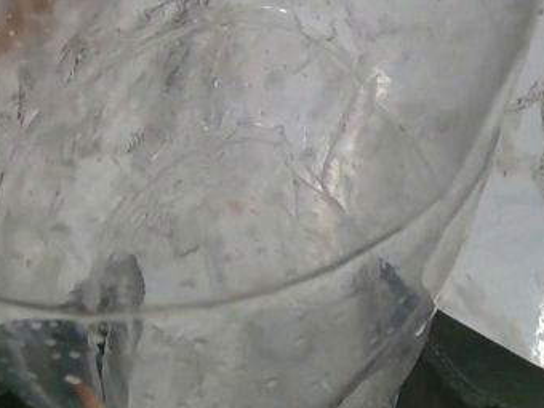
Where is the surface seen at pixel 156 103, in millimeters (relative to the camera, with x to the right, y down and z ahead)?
(-52, -46, 284)

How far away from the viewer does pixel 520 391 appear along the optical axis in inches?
2.94

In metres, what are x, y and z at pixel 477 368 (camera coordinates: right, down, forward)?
(0.028, 0.022, 0.084)

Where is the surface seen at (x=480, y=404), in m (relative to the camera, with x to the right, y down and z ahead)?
(0.023, 0.022, 0.068)

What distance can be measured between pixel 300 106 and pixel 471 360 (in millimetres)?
203

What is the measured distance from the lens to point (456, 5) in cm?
30.4

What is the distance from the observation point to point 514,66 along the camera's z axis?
0.294 m

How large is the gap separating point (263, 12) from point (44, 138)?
4.64 inches

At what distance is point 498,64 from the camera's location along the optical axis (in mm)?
296

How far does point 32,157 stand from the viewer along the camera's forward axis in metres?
0.281

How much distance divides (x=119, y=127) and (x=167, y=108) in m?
0.023

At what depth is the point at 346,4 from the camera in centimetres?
29.9

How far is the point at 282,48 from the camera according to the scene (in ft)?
0.953

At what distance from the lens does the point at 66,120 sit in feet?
0.938

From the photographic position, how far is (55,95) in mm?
292
